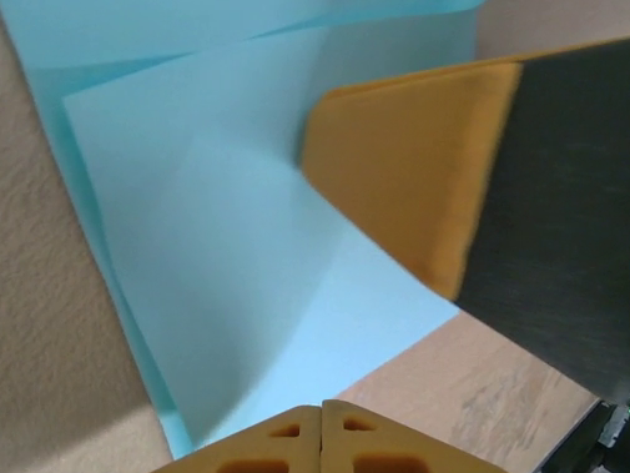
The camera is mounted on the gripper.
Prompt: Hey, which is nearer the camera, the spot at [104, 431] or the spot at [38, 120]? Reply in plain English.
Response: The spot at [38, 120] is closest.

Prompt: how far away is the spot at [231, 245] from the camera in this shot
Reply in plain English.
Response: 9.4 cm, roughly.

Prompt: Need depth of the spot at [223, 323] from the camera. Reply in plain English.
Response: It's about 10.0 cm away.

Prompt: Report the point-to-point distance between the spot at [223, 323] and the spot at [38, 120]. Reply in plain English.
Response: Roughly 5.2 cm in a straight line.

Prompt: Checking: how far is the spot at [117, 210] from my camera right now? Reply in plain English.
Response: The spot at [117, 210] sits about 7.7 cm away.

Prompt: How far back from the lens is the spot at [66, 169]? Reply in plain English.
Response: Around 7.0 cm.

Prompt: Has the spot at [129, 236] got more than 20 cm of space between it and the camera? Return a boolean.
Response: False

